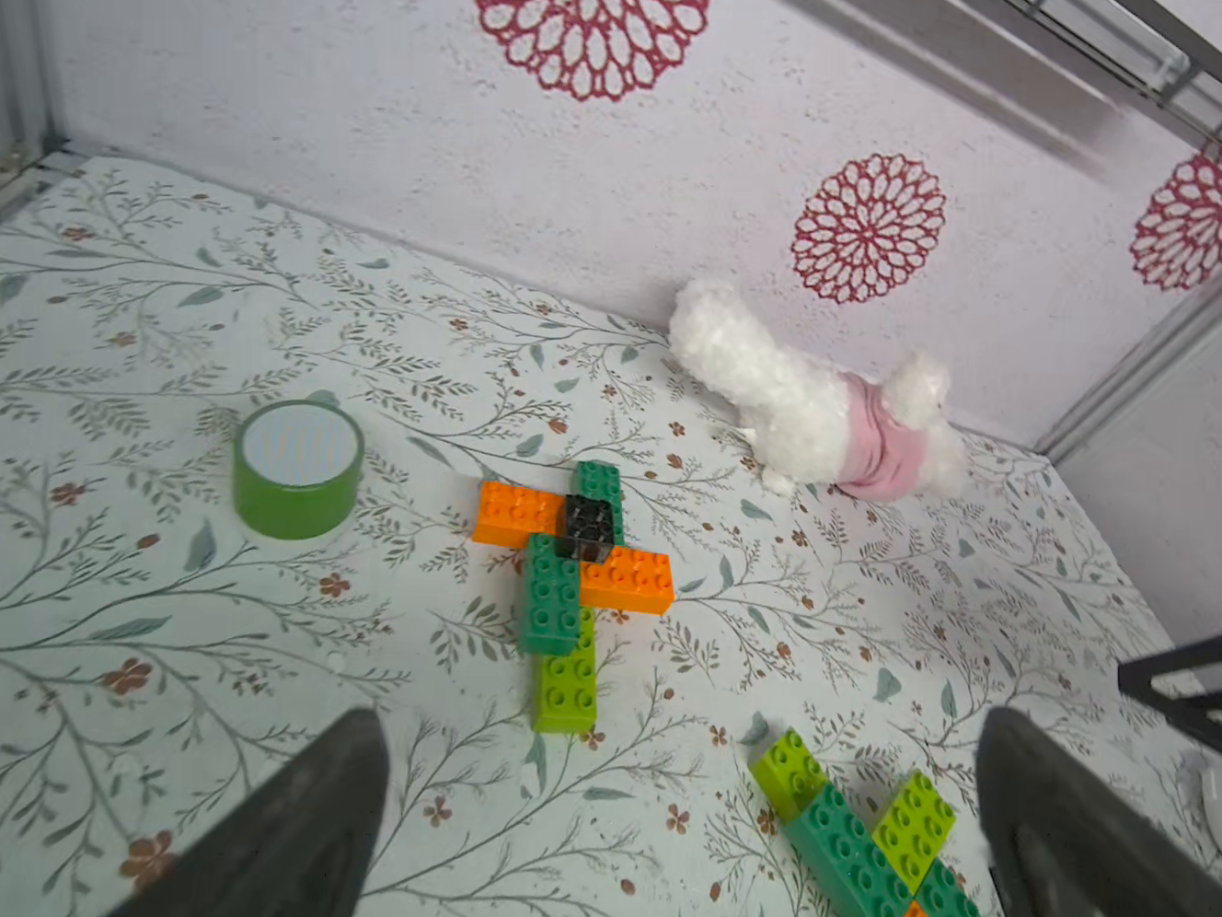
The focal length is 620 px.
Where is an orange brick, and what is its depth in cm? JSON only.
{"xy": [631, 581], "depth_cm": 39.2}
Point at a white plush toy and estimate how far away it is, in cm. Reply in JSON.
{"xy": [839, 431], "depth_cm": 53.3}
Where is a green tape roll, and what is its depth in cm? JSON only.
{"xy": [299, 443], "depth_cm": 33.3}
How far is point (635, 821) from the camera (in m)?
0.33
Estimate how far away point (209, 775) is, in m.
0.27
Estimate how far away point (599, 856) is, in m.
0.32
